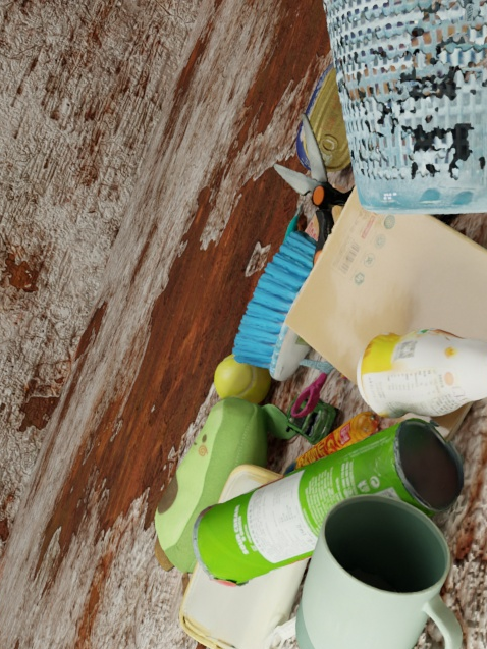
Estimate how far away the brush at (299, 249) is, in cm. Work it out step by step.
Opposite edges: (305, 118), (247, 365)
Actual size across the line of sight ≈ 26.8 cm
Apparent size = √((305 − 247)² + (365 − 118)²) = 254 px
Focal length ≈ 930 px
Depth = focal length × actual size / apparent size = 930 × 26.8 / 254 = 98.1 cm
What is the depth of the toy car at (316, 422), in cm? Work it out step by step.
Opposite edges: (288, 410), (328, 434)
Actual size across the line of sight ≈ 4.5 cm
Apparent size = √((328 − 288)² + (434 − 410)²) = 47 px
Depth = focal length × actual size / apparent size = 930 × 4.5 / 47 = 89.0 cm
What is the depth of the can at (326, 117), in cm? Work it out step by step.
Opposite edges: (328, 64), (345, 167)
Actual size across the line of sight ≈ 12.4 cm
Apparent size = √((345 − 328)² + (167 − 64)²) = 104 px
Depth = focal length × actual size / apparent size = 930 × 12.4 / 104 = 110.9 cm
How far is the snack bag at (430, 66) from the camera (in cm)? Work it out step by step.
Opposite edges: (421, 0), (421, 151)
Actual size across the line of sight ≈ 15.8 cm
Apparent size = 151 − 0 = 151 px
Depth = focal length × actual size / apparent size = 930 × 15.8 / 151 = 97.3 cm
